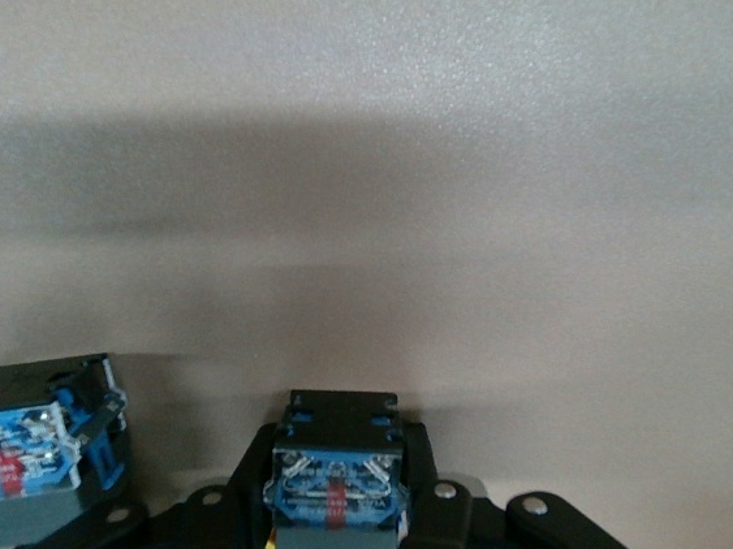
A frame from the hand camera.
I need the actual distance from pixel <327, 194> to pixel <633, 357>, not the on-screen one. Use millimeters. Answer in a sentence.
The distance from pixel <327, 194> to pixel <633, 357> is 105 millimeters.
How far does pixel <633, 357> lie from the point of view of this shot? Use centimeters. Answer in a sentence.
Looking through the camera, pixel <633, 357> is about 15.3 centimeters away.
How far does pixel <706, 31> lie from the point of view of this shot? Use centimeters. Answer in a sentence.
Relative to the camera, pixel <706, 31> sits at a depth of 12.6 centimeters.
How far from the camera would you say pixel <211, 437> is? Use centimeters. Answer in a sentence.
The distance between the lens and pixel <211, 437> is 15.7 centimeters.
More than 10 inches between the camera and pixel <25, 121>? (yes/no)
no
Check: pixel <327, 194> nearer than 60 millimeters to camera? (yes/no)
no
